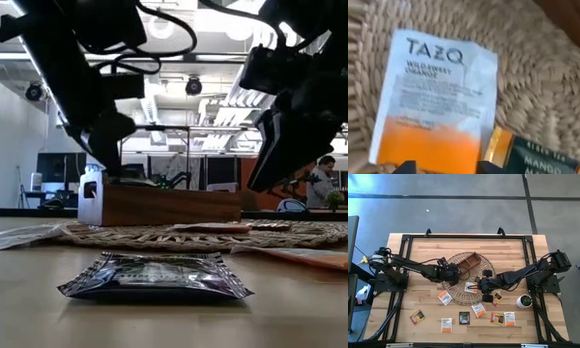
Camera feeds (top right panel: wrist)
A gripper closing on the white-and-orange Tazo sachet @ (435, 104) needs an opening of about 6.5cm.
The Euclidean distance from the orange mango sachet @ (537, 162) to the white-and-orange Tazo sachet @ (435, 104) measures 6.5cm.
